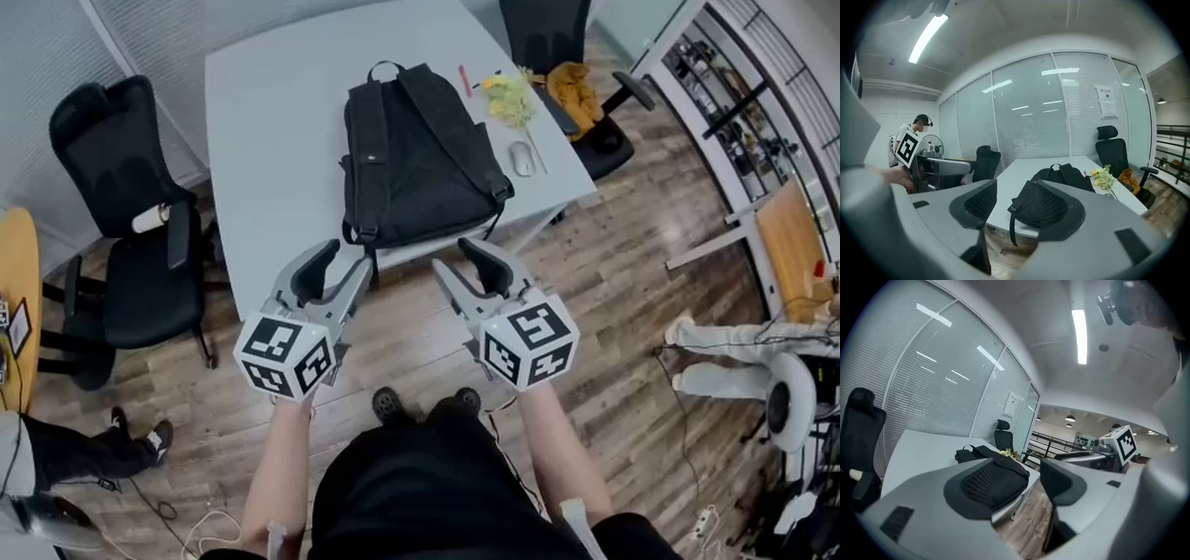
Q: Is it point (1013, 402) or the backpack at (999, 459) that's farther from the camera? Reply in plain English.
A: Ranking point (1013, 402) and the backpack at (999, 459) by depth, the farther comes out as point (1013, 402).
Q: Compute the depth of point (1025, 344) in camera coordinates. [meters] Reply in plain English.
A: Point (1025, 344) is at a depth of 1.57 metres.
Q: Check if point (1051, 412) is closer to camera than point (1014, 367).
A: no
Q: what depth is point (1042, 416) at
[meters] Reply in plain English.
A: Measured from the camera, point (1042, 416) is 4.79 metres away.
